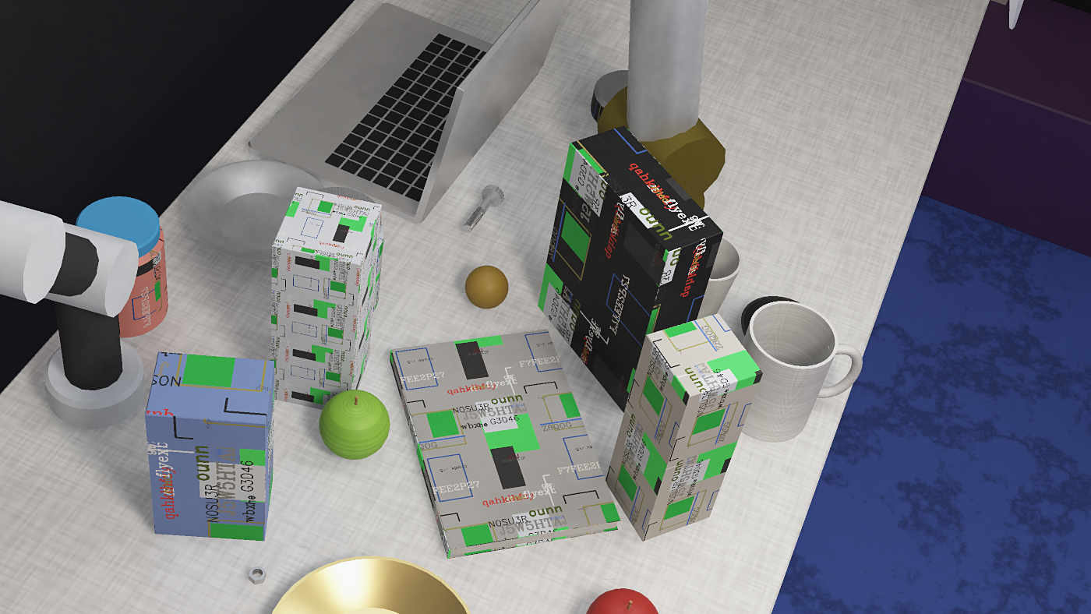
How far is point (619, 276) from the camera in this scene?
4.499 ft

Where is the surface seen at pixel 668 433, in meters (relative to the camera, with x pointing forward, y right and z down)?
(1.253, 0.100, 0.103)

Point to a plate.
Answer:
(244, 206)

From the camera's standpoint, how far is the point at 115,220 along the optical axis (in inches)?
53.85

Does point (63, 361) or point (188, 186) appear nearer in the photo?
point (63, 361)

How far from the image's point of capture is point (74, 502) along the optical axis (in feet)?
4.263

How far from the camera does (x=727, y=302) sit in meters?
1.567

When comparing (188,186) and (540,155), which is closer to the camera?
(188,186)

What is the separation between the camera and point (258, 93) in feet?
7.581

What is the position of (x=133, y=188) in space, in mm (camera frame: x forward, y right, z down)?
(2037, -547, -158)

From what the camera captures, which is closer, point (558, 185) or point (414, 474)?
point (414, 474)

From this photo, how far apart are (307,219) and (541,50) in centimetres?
51.8

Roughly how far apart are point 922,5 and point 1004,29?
3.972 ft

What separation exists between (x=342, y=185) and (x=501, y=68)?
8.15 inches

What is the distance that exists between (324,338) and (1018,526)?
167.4 centimetres

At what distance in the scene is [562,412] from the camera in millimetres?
1420

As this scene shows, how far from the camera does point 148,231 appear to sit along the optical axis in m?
1.364

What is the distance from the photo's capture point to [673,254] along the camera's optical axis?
51.09 inches
